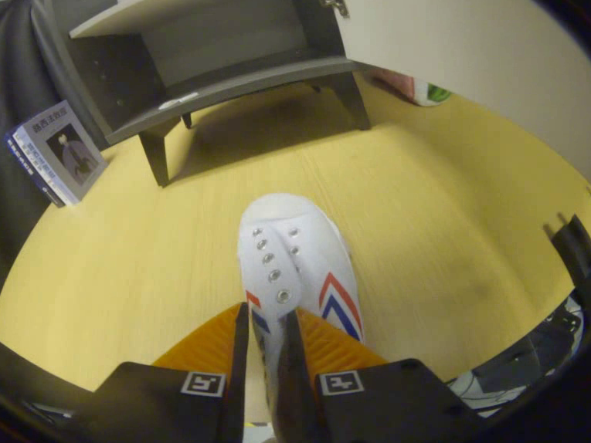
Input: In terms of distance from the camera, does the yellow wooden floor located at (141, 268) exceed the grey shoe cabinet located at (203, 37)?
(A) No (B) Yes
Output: A
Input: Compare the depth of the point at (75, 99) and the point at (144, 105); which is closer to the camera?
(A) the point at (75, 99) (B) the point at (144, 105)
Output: B
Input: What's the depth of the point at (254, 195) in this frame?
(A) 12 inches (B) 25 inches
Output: A
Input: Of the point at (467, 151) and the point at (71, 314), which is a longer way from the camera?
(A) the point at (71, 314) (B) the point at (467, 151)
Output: B
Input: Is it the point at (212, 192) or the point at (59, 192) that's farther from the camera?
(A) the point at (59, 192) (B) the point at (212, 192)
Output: A
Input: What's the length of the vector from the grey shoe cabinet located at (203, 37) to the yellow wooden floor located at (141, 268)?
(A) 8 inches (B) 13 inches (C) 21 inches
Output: C
